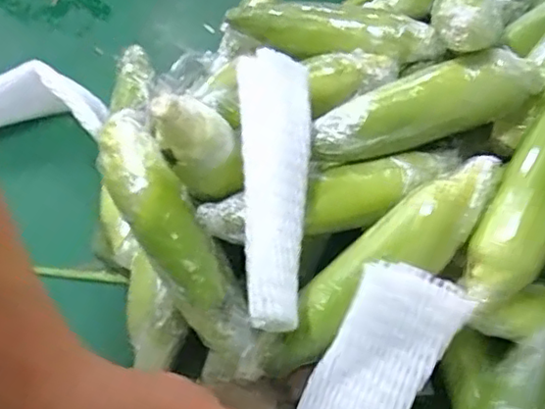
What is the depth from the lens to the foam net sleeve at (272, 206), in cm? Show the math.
Opposite edges: (267, 47), (281, 332)
Real span parallel to the image plane: about 22.0 cm
Apparent span = sqrt((281 - 267)^2 + (332 - 47)^2) = 285 px
Focal length: about 630 px
Depth = focal length * real span / apparent span = 630 * 22.0 / 285 = 48.6 cm
